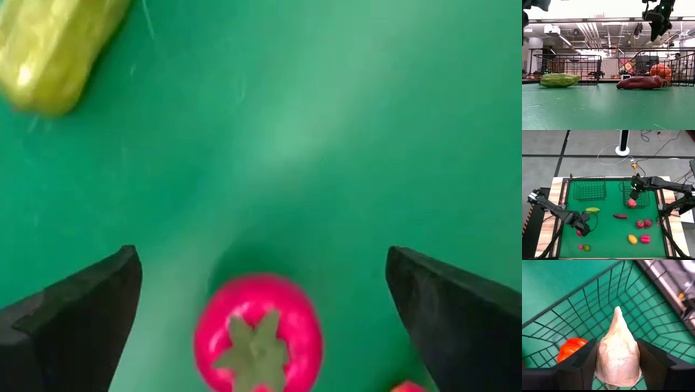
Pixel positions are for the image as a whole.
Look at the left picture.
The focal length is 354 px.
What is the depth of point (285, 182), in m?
0.215
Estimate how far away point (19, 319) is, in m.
0.062
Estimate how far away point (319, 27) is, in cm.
20.6
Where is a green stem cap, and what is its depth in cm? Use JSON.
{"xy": [258, 333], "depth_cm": 15.9}
